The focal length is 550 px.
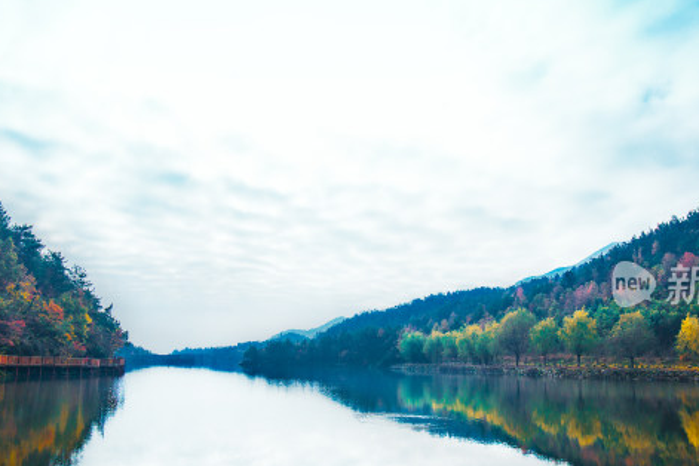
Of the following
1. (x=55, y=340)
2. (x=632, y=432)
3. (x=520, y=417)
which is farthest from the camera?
(x=55, y=340)

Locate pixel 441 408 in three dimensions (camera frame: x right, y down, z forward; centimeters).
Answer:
(548, 1055, 3180)

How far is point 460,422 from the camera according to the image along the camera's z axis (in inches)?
980

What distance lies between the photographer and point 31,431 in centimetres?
1921

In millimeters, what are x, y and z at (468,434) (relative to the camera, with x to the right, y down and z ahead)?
(4694, 7998, 21028)

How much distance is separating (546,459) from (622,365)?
211 feet

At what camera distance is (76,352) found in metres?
74.5

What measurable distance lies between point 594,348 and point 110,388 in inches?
2416

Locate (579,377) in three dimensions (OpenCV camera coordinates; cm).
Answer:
(2813, 1790, 6580)

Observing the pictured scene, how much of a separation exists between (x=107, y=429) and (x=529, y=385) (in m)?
45.7

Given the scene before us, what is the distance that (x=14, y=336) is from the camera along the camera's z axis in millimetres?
55400

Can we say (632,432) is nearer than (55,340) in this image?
Yes

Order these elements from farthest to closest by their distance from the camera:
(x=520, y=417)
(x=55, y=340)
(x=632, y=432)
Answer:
1. (x=55, y=340)
2. (x=520, y=417)
3. (x=632, y=432)

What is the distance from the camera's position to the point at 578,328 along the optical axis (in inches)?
2935

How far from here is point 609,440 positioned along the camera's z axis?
18.8 m

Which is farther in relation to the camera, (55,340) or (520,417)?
(55,340)

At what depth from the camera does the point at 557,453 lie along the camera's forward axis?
16782 millimetres

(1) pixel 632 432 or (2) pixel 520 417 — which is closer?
(1) pixel 632 432

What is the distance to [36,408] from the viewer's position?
2672cm

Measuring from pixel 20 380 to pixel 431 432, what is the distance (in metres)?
50.3

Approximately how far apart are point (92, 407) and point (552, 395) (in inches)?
1261

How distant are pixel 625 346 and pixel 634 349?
3.41 feet

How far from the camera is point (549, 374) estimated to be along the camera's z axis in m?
74.8
